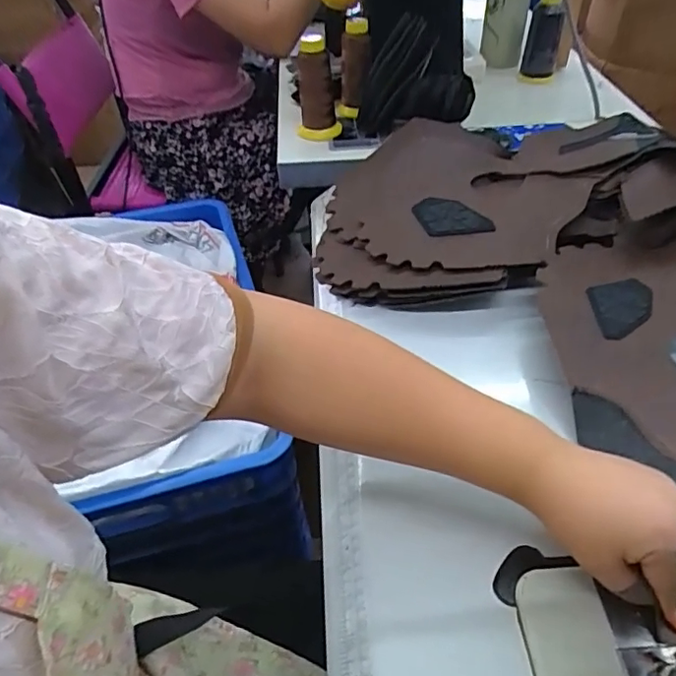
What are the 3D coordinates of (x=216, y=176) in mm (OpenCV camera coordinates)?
(-235, -313, 1101)

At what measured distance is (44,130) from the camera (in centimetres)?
103.4

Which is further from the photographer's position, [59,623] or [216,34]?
[216,34]

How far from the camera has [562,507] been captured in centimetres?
31.9

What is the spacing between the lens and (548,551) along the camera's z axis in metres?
0.370

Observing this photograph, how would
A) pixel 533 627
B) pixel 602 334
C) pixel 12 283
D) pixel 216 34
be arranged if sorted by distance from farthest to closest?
pixel 216 34, pixel 602 334, pixel 533 627, pixel 12 283

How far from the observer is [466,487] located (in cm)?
41.9

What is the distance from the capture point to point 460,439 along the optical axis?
1.085 ft

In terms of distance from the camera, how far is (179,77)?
3.514 ft

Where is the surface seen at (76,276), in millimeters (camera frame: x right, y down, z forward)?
(-118, -27, 254)

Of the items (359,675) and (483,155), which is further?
(483,155)

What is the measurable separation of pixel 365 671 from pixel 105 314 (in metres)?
0.260

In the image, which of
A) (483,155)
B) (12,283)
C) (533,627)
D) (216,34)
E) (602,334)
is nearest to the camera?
(12,283)

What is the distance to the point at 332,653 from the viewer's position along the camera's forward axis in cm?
34.8

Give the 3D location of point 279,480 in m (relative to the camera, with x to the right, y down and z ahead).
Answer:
(-0.070, 0.173, 0.658)

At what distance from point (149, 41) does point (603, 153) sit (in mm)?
790

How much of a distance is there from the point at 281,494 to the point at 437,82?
1.851 feet

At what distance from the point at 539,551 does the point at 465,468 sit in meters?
0.095

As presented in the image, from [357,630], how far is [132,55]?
1036 mm

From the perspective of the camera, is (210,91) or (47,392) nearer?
(47,392)

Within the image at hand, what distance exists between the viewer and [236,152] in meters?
1.093

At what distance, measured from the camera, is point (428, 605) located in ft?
1.148

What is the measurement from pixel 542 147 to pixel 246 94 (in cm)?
67.0
